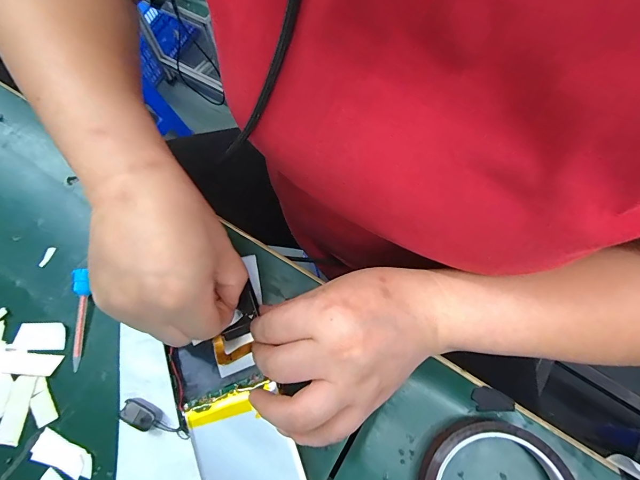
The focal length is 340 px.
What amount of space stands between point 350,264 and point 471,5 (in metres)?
0.243

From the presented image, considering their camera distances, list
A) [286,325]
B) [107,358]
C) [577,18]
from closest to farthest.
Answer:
[577,18] → [286,325] → [107,358]

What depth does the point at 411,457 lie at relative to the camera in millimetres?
223

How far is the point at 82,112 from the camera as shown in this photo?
0.192 meters

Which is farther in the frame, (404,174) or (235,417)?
(235,417)

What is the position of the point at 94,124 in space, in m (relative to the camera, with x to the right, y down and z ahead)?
(-0.126, -0.065, 0.190)

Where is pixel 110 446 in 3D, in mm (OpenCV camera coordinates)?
(-143, 141, 233)

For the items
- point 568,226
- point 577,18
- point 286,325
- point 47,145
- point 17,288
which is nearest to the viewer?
point 577,18

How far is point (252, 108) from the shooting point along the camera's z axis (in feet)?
0.693

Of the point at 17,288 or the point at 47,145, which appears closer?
the point at 17,288

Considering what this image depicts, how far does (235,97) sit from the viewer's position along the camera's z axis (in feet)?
0.734

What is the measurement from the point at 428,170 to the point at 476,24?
6.5 centimetres

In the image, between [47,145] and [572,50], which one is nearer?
[572,50]

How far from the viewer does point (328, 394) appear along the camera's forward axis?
0.185m

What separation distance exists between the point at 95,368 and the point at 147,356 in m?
0.040

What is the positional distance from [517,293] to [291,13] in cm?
20.6

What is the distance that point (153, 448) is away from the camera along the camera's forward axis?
22.8 cm

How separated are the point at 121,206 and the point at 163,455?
0.543 ft

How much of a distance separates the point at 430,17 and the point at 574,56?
0.057 m

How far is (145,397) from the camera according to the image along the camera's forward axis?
0.243m

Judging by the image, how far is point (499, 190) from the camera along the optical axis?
0.536 feet

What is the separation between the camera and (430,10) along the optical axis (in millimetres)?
142

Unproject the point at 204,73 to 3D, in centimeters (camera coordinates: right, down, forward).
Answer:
(-42.4, -61.0, 124.8)
